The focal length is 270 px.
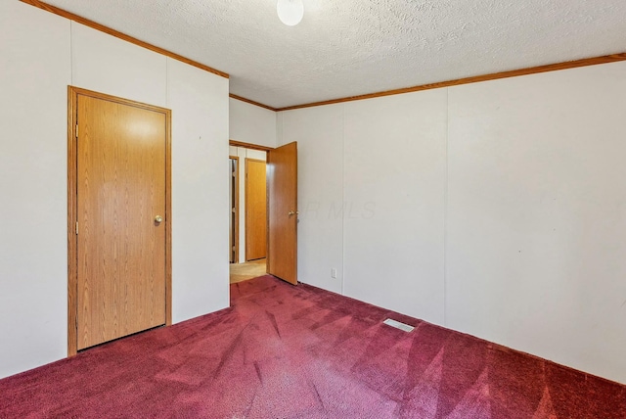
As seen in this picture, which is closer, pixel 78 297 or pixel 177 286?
pixel 78 297

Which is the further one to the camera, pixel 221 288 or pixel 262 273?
pixel 262 273

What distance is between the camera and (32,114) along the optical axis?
1945 mm

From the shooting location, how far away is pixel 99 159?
2.26 metres

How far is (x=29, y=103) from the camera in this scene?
76.1 inches

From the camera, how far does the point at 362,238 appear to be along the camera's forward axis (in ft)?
11.5

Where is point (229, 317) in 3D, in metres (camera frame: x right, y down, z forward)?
(-0.90, 1.16, 2.95)

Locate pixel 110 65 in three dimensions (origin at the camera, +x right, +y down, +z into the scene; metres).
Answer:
(-1.69, -1.20, 2.29)

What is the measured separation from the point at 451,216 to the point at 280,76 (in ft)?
7.73

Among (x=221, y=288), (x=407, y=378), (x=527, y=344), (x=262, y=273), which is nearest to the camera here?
(x=407, y=378)

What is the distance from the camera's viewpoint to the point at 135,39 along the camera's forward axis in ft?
7.79

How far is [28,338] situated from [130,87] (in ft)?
6.82

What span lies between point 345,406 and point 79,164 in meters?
2.61

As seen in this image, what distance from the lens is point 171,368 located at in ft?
6.76

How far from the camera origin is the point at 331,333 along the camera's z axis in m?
2.66

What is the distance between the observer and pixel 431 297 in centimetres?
297

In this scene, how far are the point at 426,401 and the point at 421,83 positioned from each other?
291 cm

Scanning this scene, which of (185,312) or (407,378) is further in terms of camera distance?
(185,312)

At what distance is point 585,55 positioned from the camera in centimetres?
221

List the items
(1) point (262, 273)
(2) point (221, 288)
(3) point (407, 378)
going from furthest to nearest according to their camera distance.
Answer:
(1) point (262, 273), (2) point (221, 288), (3) point (407, 378)

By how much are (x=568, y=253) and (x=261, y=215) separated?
189 inches

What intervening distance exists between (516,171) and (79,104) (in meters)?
3.74

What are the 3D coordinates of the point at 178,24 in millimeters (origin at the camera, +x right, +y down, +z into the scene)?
(-1031, -1414, 2107)
